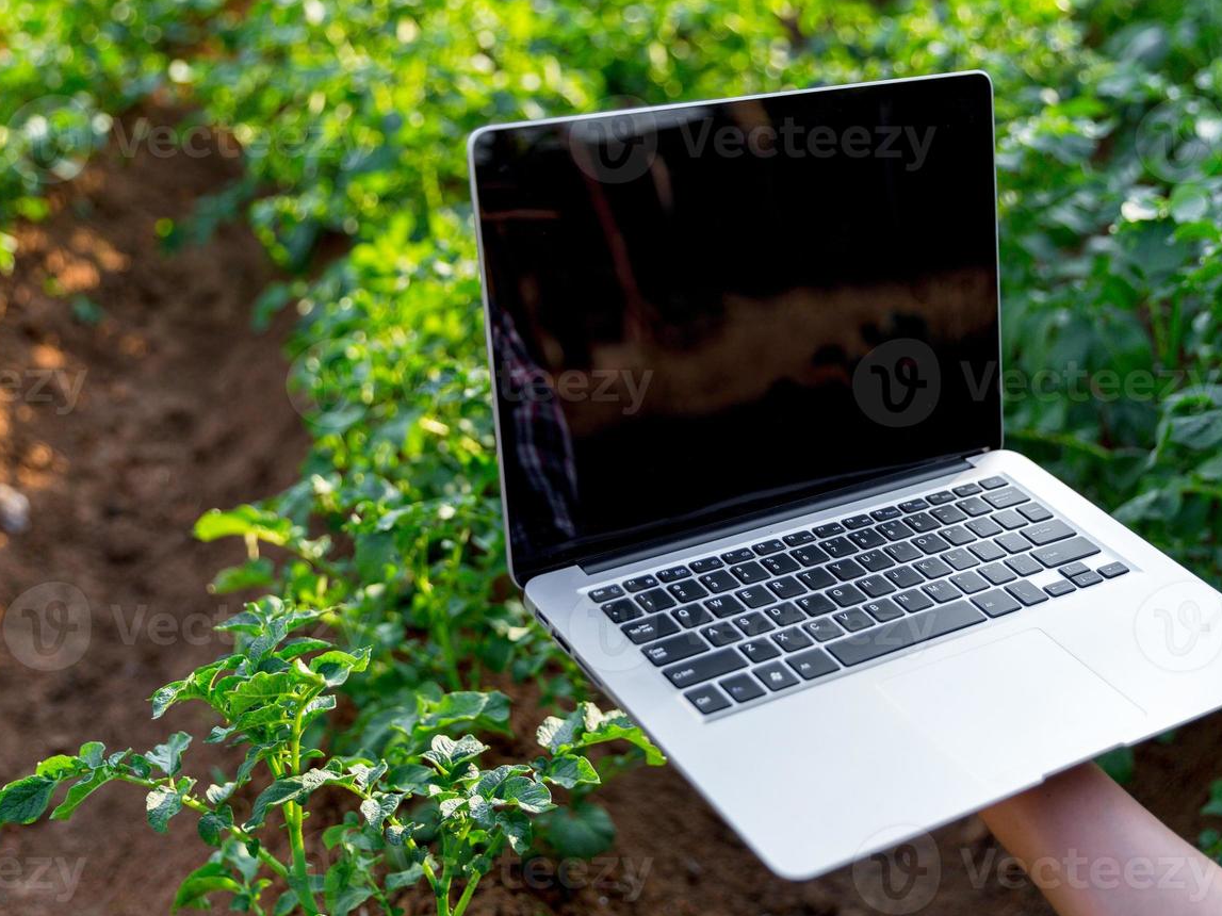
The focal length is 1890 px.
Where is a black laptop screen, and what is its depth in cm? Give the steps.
Position in the image: (734, 305)
Edge pixels: (500, 408), (993, 197)
Size in pixels = √((993 − 500)² + (408 − 197)²) = 536 px
Real size ≈ 27.6 cm
Distance from the camera = focal length × real size / size in pixels = 1890 × 27.6 / 536 = 97.3 cm
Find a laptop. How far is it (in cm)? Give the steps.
Position in the image: (814, 467)
Edge pixels: (576, 121), (1027, 785)
Size in pixels = √((1027 − 576)² + (785 − 121)²) = 803 px
Real size ≈ 39.8 cm
Distance from the camera = focal length × real size / size in pixels = 1890 × 39.8 / 803 = 93.7 cm
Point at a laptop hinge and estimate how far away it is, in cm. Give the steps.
Position in the image: (772, 514)
Edge pixels: (581, 568), (982, 452)
Size in pixels = √((982 − 581)² + (568 − 452)²) = 417 px
Real size ≈ 21.2 cm
Distance from the camera = focal length × real size / size in pixels = 1890 × 21.2 / 417 = 96.1 cm
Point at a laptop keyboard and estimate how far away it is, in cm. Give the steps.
Position in the image: (847, 590)
Edge pixels: (636, 641), (1082, 534)
Size in pixels = √((1082 − 636)² + (641 − 534)²) = 459 px
Real size ≈ 22.5 cm
Distance from the camera = focal length × real size / size in pixels = 1890 × 22.5 / 459 = 92.6 cm
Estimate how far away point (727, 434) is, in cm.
97.6
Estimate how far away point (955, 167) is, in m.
1.020
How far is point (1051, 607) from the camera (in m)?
0.926
